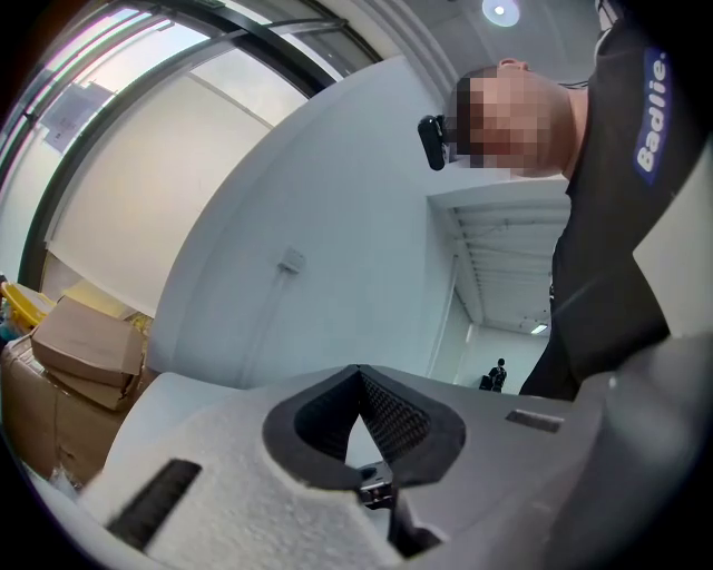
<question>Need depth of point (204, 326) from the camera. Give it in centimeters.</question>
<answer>42.6 centimeters.</answer>
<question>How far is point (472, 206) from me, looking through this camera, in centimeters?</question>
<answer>151.5 centimeters.</answer>
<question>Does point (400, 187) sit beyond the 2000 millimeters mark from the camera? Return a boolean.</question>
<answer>False</answer>
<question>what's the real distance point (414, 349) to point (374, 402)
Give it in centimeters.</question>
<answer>161.1 centimeters.</answer>
